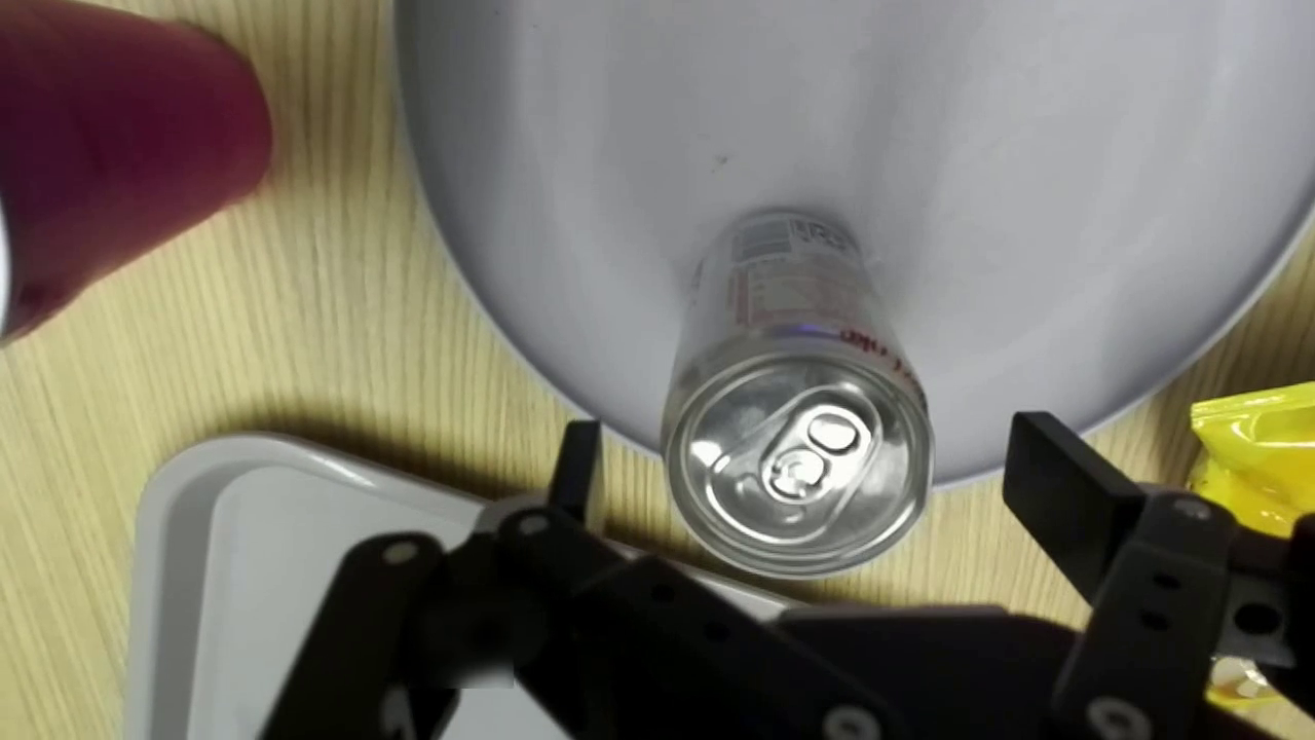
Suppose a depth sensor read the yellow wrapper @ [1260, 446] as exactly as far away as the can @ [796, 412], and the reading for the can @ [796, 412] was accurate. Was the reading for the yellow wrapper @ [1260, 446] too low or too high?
too low
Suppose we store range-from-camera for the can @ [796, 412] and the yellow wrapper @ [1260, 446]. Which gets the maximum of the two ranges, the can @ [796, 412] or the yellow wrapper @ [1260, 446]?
the yellow wrapper
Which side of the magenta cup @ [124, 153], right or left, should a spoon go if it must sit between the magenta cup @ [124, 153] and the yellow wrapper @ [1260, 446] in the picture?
right
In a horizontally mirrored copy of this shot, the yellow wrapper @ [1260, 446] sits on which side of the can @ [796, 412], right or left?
left
